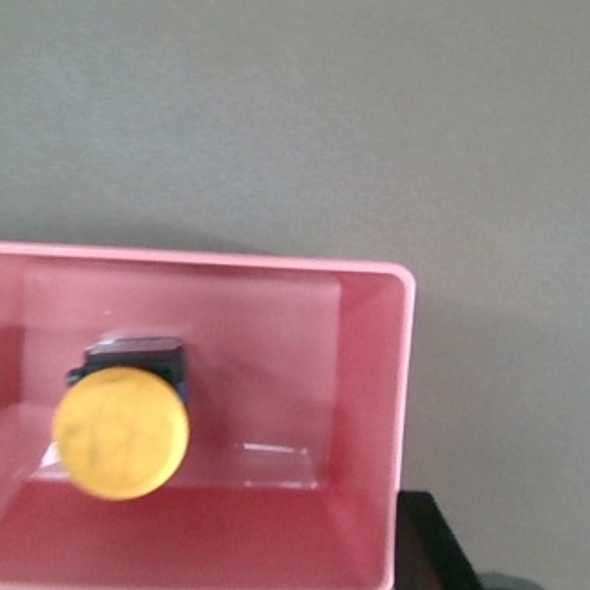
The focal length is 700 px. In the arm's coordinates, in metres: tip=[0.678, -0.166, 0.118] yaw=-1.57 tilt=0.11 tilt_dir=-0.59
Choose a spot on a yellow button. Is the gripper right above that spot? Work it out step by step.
Yellow button: at (122, 420)
Spot straight below the gripper: (194, 390)
Offset right in the image: about -0.021 m
Offset up in the image: about 0.009 m (measured parallel to the ground, though from here the point appears below the landing spot)
Image right, in the arm's axes = (cos(yaw), sin(yaw)) = (cos(-1.57), sin(-1.57)) = (0.001, -1.000)
Image up, in the arm's axes = (-sin(yaw), cos(yaw)) = (1.000, 0.001)
Move = offset right * image right + offset up * image up = -0.021 * (0.001, -1.000) + 0.009 * (1.000, 0.001) = (0.009, 0.021) m
New position = tip + move = (0.678, -0.166) + (0.009, 0.021) = (0.687, -0.145) m
Length of the move = sqrt(0.009^2 + 0.021^2) = 0.023 m
Lined up (within 0.02 m)? 0.023 >= 0.02, so no
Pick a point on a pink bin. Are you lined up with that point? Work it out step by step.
Pink bin: at (275, 511)
Spot straight below the gripper: (194, 390)
Offset right in the image: about 0.032 m
Offset up in the image: about -0.047 m
Image right, in the arm's axes = (cos(yaw), sin(yaw)) = (cos(-1.57), sin(-1.57)) = (0.001, -1.000)
Image up, in the arm's axes = (-sin(yaw), cos(yaw)) = (1.000, 0.001)
Move = offset right * image right + offset up * image up = 0.032 * (0.001, -1.000) + (-0.047) * (1.000, 0.001) = (-0.047, -0.032) m
New position = tip + move = (0.678, -0.166) + (-0.047, -0.032) = (0.631, -0.198) m
Length of the move = sqrt((-0.047)^2 + (-0.032)^2) = 0.057 m
Lined up (within 0.02 m)? 0.057 >= 0.02, so no
